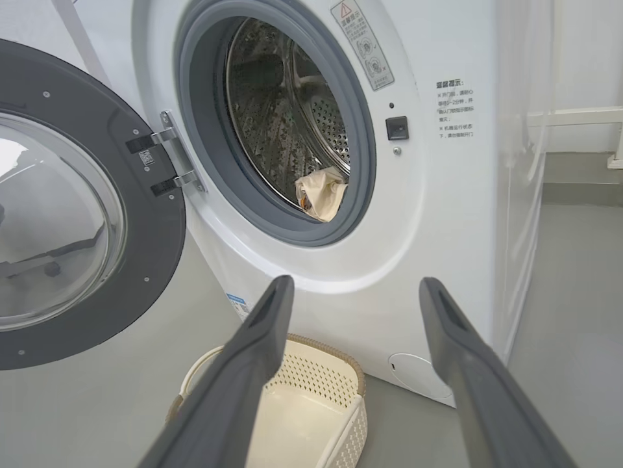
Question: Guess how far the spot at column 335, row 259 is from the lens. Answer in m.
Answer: 0.475

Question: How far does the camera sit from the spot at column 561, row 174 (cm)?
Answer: 82.7

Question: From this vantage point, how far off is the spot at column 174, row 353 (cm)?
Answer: 82.9

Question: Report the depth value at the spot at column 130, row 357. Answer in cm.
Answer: 86.4

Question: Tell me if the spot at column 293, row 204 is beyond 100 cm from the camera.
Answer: No

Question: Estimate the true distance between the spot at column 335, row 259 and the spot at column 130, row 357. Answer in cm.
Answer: 69.1

